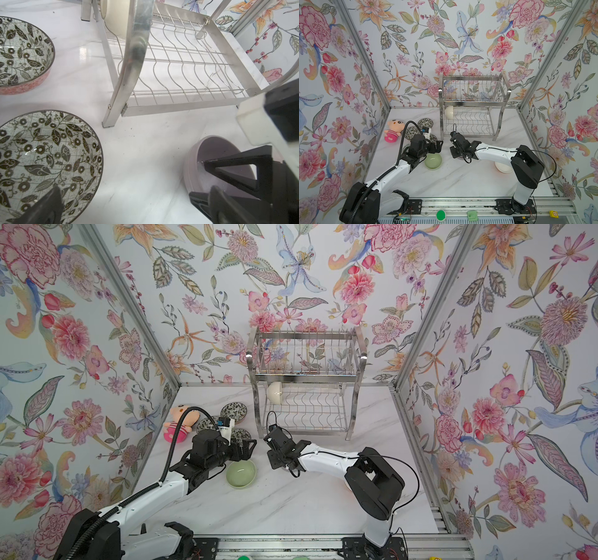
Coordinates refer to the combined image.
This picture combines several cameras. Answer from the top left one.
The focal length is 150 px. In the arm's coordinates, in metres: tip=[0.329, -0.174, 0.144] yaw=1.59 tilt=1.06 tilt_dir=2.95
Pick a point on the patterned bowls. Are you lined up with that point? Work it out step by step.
Patterned bowls: pixel (33, 163)
Where the gripper would land if lowered vertically: (99, 204)
Error right in the picture ≈ -0.088 m
Error up in the picture ≈ 0.041 m
Picture right, in the arm's axes = (cos(yaw), sin(yaw)) = (cos(1.59), sin(1.59)) = (-0.019, 1.000)
Picture up, in the arm's axes = (-sin(yaw), cos(yaw)) = (-1.000, -0.019)
Move = error right × picture right + error up × picture up = -0.088 × (-0.019, 1.000) + 0.041 × (-1.000, -0.019) = (-0.039, -0.089) m
New position = tip + move = (0.329, -0.174) + (-0.039, -0.089) = (0.290, -0.263) m
Length of the move = √((-0.039)² + (-0.089)²) = 0.097 m
Lined up (within 0.02 m)? 0.097 ≥ 0.02, so no
